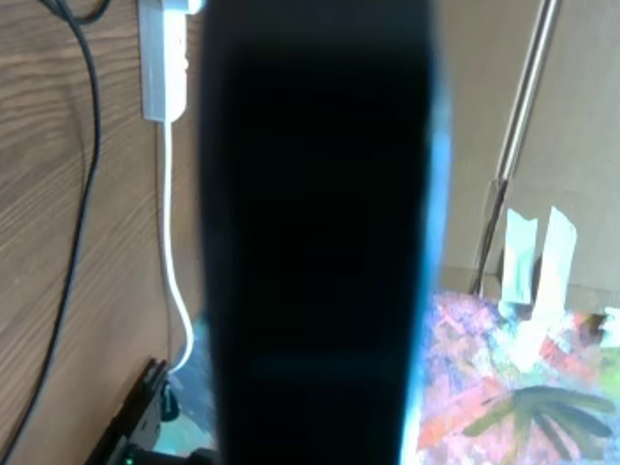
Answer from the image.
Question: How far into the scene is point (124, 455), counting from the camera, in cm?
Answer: 51.0 cm

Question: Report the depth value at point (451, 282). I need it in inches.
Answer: 40.5 in

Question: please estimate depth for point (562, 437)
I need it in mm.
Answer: 1159 mm

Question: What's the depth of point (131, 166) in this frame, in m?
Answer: 0.532 m

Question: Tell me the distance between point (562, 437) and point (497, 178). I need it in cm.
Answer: 59.6 cm

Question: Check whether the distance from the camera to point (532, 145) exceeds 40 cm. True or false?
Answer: true

